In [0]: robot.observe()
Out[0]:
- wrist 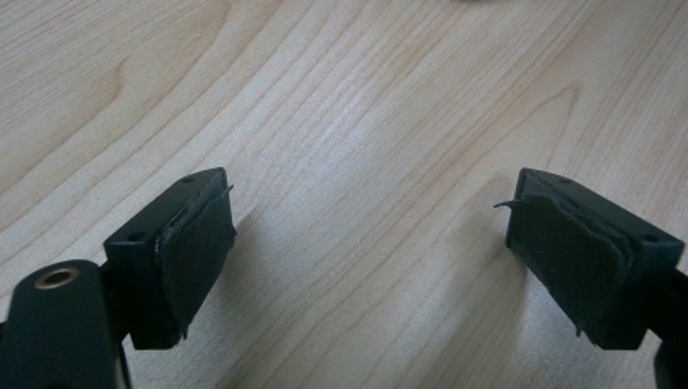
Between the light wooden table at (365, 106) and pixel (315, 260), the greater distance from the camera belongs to the light wooden table at (365, 106).
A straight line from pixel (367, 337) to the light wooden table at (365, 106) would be three inches long.
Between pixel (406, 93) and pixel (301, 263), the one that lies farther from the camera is pixel (406, 93).
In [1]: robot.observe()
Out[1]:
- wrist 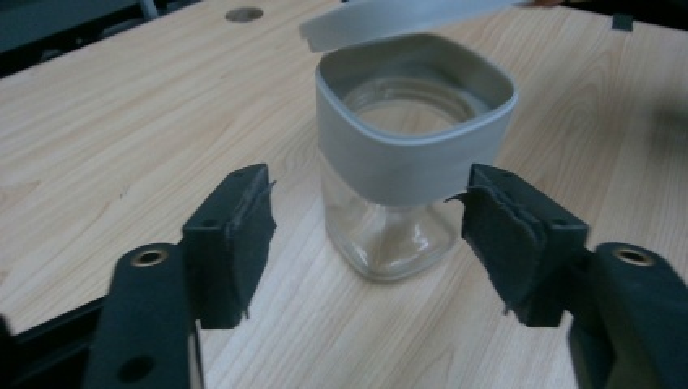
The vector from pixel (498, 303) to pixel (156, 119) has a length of twelve inches.
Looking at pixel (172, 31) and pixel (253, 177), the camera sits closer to pixel (253, 177).
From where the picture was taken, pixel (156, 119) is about twelve inches away.
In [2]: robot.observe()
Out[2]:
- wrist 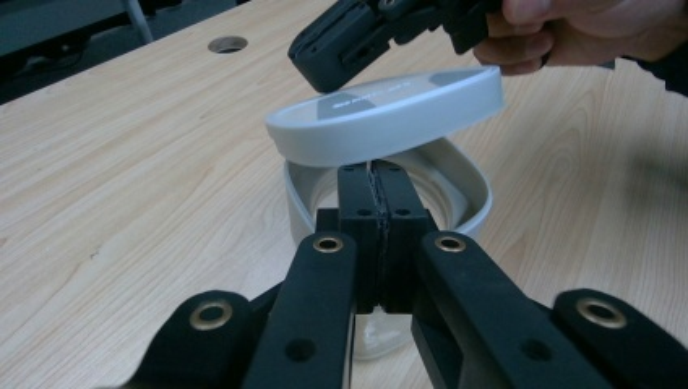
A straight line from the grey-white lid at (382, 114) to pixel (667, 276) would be ten inches long.
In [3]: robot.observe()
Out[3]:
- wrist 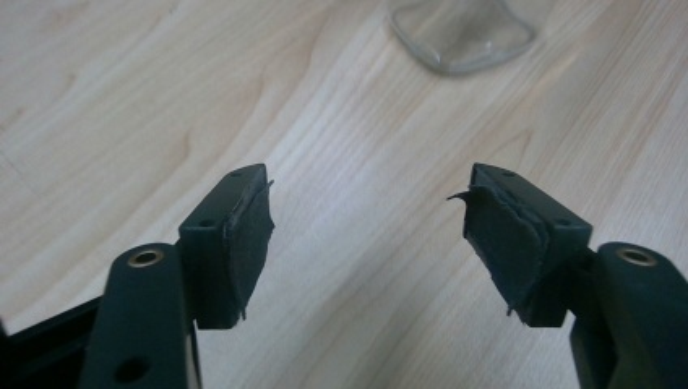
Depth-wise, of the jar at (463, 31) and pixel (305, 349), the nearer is pixel (305, 349).
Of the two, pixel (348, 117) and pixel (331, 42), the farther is pixel (331, 42).
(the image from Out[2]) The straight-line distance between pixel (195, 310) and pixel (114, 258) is eight inches.
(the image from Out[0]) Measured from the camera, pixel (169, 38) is five inches away.
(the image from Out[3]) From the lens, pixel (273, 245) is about six inches away.
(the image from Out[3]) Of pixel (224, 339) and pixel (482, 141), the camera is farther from pixel (482, 141).
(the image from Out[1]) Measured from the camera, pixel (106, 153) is eleven inches away.
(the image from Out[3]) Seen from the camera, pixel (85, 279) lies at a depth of six inches.
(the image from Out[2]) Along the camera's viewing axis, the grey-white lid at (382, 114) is four inches out.
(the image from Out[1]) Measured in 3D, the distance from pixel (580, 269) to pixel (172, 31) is nineteen inches.
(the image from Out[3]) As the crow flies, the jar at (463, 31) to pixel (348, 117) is three inches.
